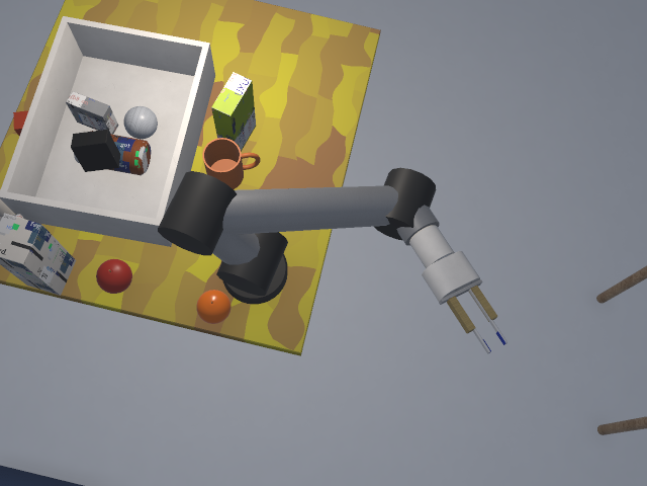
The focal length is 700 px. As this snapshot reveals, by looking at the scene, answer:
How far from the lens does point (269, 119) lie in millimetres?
1494

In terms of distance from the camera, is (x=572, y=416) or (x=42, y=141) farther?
(x=572, y=416)

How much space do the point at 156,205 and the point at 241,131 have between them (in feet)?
0.747

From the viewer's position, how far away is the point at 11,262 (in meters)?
1.173

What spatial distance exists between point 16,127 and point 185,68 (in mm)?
360

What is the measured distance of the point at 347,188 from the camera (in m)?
1.272

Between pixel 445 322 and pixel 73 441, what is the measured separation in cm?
106.6

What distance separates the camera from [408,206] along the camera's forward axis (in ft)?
4.244

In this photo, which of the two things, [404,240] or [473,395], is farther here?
[473,395]

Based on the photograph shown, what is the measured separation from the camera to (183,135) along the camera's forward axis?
1340 mm

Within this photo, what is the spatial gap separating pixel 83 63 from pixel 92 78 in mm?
43

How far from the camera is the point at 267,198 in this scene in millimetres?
1189

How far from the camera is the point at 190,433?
1.875m

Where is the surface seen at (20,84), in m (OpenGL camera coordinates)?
(-0.942, 0.493, -2.189)

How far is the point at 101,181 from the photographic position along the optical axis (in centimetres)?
142.6

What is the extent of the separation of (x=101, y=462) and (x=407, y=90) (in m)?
1.429

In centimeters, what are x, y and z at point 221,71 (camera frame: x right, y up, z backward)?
(-22.2, 37.4, -152.7)

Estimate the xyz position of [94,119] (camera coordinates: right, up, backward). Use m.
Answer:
(-0.461, 0.248, -1.414)

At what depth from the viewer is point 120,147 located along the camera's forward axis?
137.5 centimetres

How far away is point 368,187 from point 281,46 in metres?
0.461
